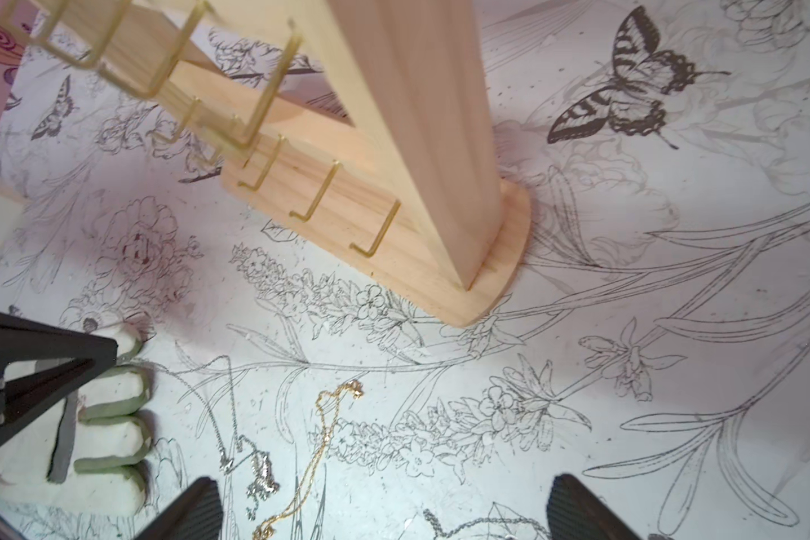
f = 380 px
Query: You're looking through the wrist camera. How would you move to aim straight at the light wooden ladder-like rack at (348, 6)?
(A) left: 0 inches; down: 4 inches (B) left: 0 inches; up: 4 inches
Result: (B)
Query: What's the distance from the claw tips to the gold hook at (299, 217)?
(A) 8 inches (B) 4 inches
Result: (A)
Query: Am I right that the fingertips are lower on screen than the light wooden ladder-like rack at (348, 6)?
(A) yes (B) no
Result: (A)
